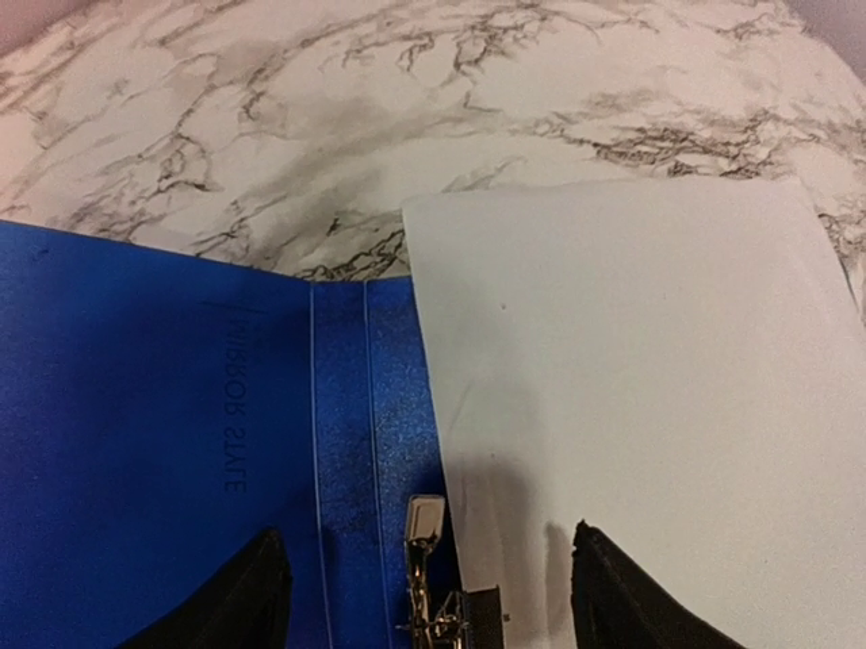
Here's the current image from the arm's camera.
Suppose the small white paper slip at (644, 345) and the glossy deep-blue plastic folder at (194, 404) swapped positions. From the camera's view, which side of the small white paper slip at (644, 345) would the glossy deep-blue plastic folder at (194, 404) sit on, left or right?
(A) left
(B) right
(B) right
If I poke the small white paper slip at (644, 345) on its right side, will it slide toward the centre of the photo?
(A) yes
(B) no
(A) yes
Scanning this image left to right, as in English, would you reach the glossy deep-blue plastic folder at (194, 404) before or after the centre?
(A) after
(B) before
(B) before
